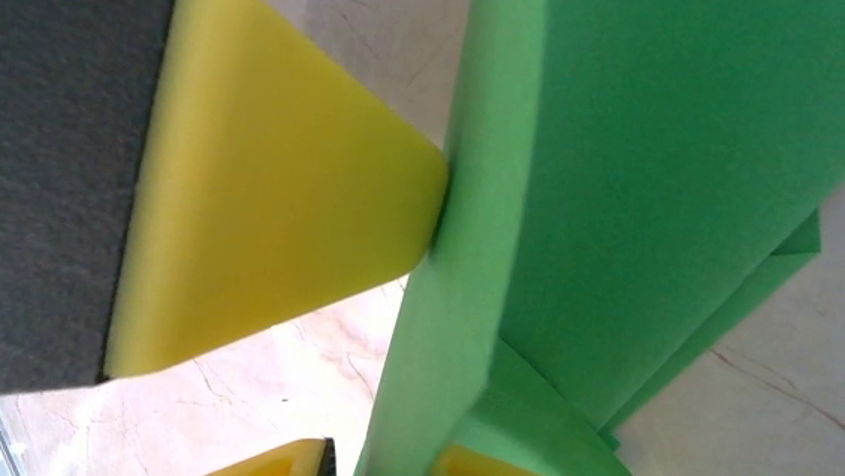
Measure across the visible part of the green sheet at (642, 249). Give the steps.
Actual span: about 4.6 cm
Endpoints: (447, 202), (777, 282)
Apparent span = sqrt((777 - 447)^2 + (282 - 202)^2) = 340 px
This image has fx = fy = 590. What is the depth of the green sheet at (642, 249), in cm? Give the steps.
Distance from the camera = focal length * actual span / apparent span = 590 * 4.6 / 340 = 8.0 cm
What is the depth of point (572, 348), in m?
0.10
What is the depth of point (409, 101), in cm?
11.0
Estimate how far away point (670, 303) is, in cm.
8.6
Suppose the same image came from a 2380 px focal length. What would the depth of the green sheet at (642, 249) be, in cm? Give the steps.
Distance from the camera = focal length * actual span / apparent span = 2380 * 4.6 / 340 = 32.2 cm
